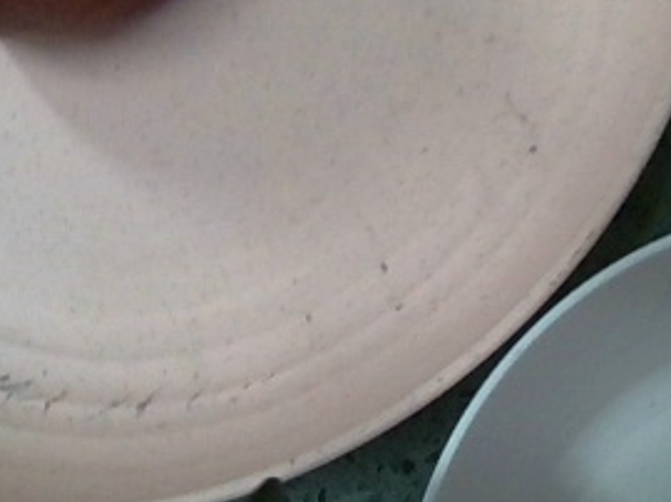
I'd like to know which is nearer the camera: the spot at column 272, row 45 or the spot at column 381, row 381.
Answer: The spot at column 381, row 381.
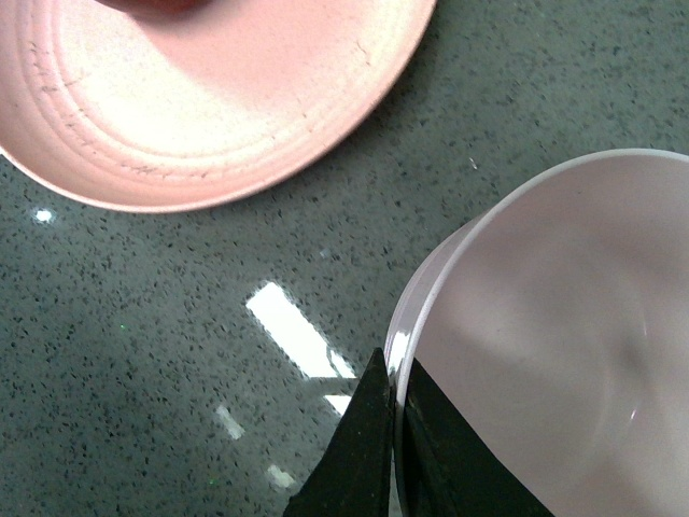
I'd like to know which is nearer the camera: the spot at column 444, row 209 or the spot at column 600, row 231.
Answer: The spot at column 600, row 231.
